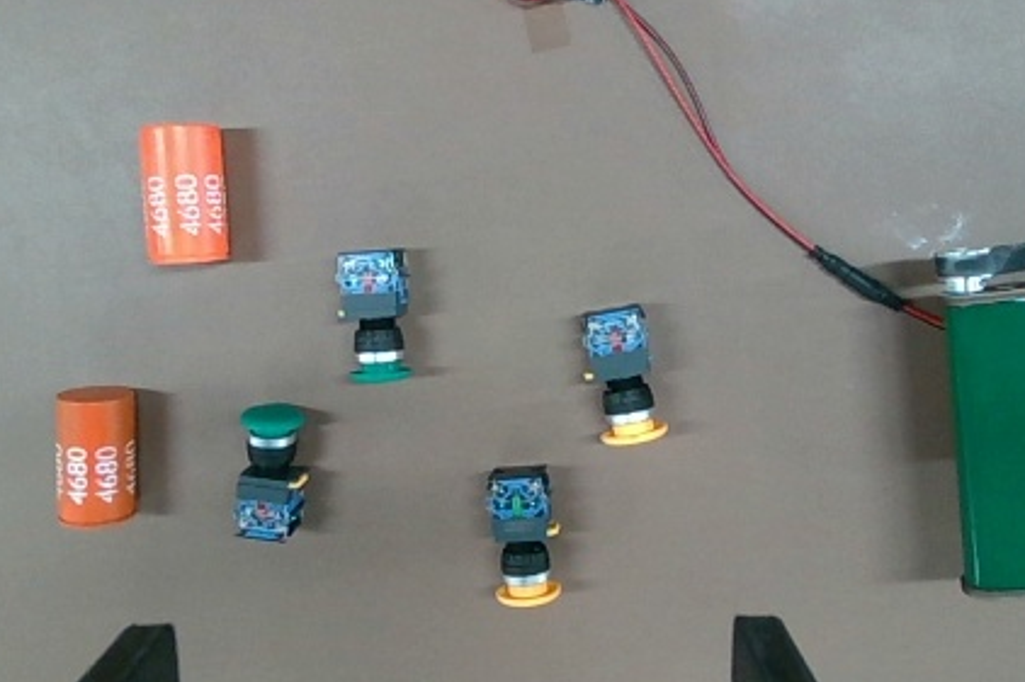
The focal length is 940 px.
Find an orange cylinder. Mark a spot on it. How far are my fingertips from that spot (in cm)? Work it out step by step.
Where the fingertips would meet: pixel (461, 643), depth: about 16.4 cm
Orange cylinder: pixel (93, 416), depth: about 56.5 cm
Ahead = object depth - fingertip depth = 56.5 - 16.4 = 40.1 cm
Right of the fingertips: about -24.7 cm
Down from the fingertips: about 1.5 cm
Distance = sqrt(ahead^2 + right^2 + down^2) = sqrt(40.1^2 + (-24.7)^2 + 1.5^2) = 47.1 cm
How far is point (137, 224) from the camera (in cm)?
58.9
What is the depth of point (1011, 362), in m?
0.468
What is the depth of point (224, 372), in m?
0.593
